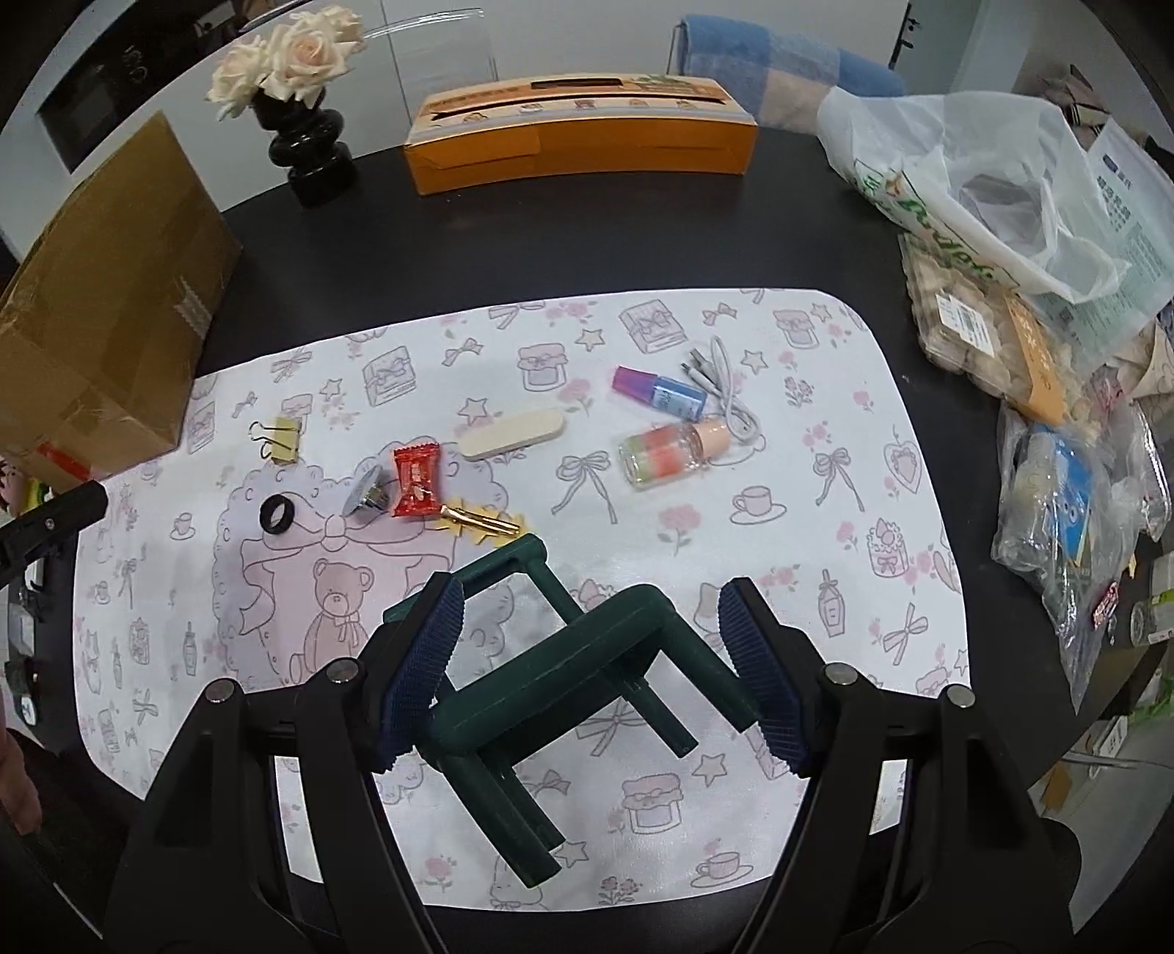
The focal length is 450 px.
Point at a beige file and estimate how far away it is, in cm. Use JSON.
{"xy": [512, 434], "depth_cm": 26.1}
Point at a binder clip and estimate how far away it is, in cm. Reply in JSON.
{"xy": [283, 441], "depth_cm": 26.0}
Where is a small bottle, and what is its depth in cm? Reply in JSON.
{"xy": [672, 452], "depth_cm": 24.6}
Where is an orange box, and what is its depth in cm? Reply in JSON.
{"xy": [580, 136], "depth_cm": 33.8}
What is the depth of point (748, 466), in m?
0.261
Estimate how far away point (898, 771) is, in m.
0.182
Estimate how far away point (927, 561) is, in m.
0.233
